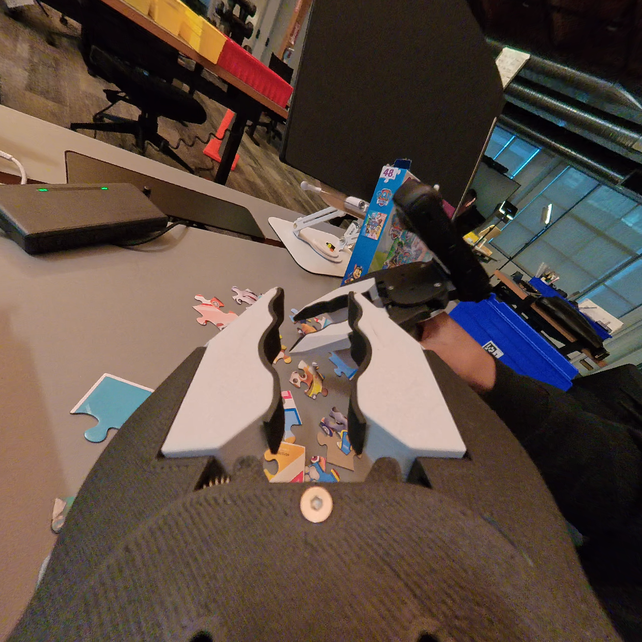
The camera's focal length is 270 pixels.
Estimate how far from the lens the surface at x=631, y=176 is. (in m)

4.308 m

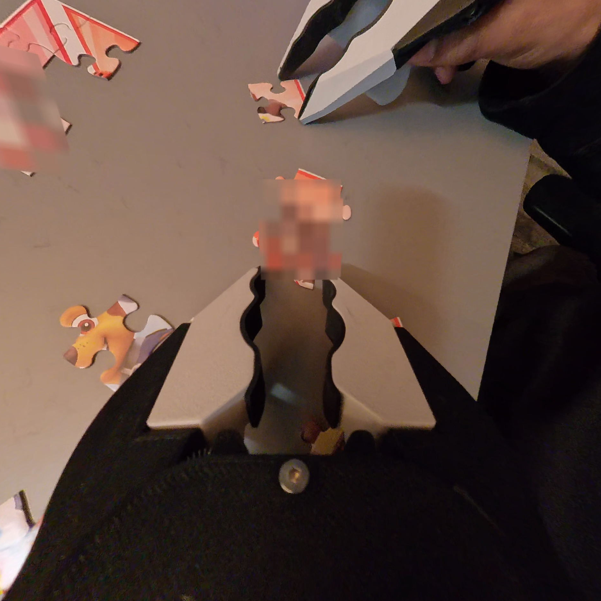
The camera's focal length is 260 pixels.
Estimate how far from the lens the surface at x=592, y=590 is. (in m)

0.111 m

